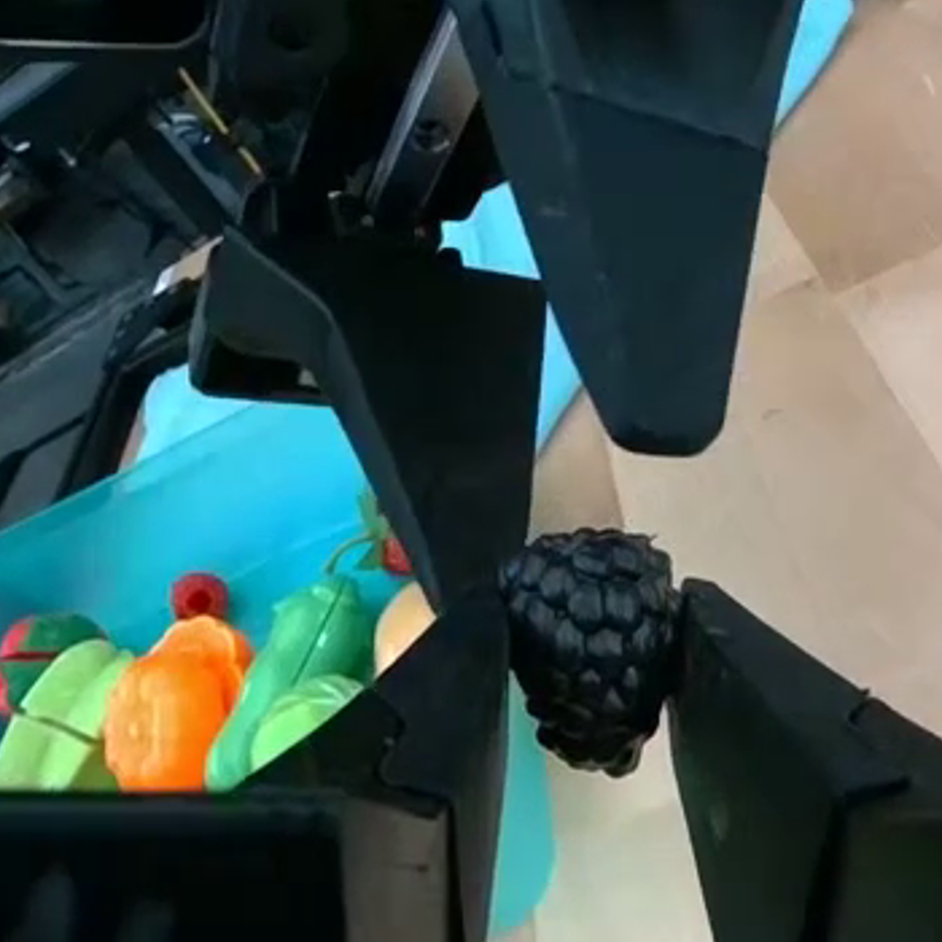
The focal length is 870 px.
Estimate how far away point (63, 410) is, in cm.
290.6
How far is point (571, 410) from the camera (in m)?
0.34
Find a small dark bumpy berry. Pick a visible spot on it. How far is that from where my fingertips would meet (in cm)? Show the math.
Where the fingertips would meet: pixel (591, 624), depth ≈ 11.0 cm
Small dark bumpy berry: pixel (590, 596), depth ≈ 9.6 cm
Forward = object depth - fingertip depth = 9.6 - 11.0 = -1.4 cm
Right of the fingertips ≈ -0.1 cm
Down from the fingertips ≈ -0.5 cm
Straight-line distance = sqrt(forward^2 + right^2 + down^2) = sqrt((-1.4)^2 + (-0.1)^2 + (-0.5)^2) = 1.5 cm
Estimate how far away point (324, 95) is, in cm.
14.2
